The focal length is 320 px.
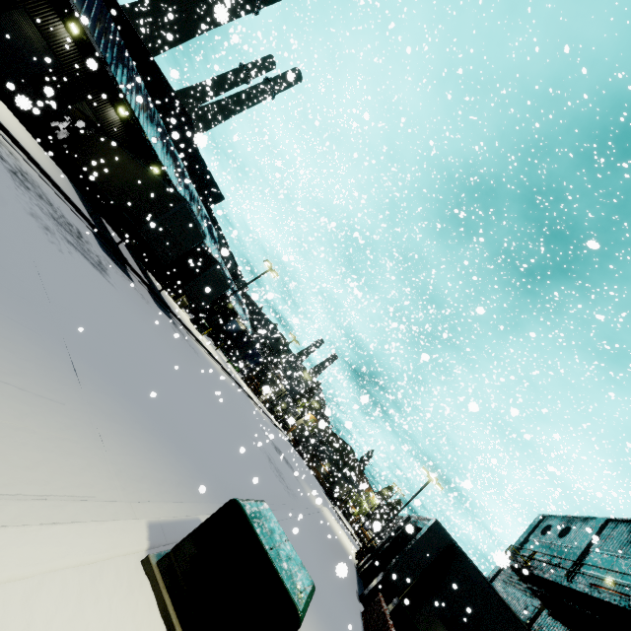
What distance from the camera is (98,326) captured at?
7539 mm

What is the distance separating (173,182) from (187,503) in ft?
81.9

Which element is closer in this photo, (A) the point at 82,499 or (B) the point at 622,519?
(A) the point at 82,499

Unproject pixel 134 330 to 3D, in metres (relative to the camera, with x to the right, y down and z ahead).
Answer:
(-5.98, 0.51, 10.43)

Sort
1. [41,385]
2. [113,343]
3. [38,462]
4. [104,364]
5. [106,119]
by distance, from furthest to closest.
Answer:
[106,119]
[113,343]
[104,364]
[41,385]
[38,462]

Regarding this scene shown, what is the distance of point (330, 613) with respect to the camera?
8.43 meters

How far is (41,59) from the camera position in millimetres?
20406

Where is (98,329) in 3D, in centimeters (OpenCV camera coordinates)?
(-511, 34, 742)

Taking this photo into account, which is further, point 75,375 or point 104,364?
point 104,364

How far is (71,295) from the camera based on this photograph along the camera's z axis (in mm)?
7316

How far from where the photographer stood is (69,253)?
371 inches

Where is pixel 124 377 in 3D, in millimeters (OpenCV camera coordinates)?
(-4226, 1365, 6988)

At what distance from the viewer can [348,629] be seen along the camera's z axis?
9.02 m

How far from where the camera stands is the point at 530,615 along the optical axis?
19000mm

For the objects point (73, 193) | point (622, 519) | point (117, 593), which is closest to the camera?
point (117, 593)

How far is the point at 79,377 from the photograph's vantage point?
17.0 feet

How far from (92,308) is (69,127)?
2098cm

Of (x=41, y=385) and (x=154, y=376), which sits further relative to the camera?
(x=154, y=376)

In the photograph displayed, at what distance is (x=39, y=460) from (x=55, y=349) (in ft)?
7.88

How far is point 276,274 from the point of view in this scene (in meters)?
32.8

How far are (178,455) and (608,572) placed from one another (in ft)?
81.8

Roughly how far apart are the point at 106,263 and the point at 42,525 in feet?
44.8

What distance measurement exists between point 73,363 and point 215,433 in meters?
6.90
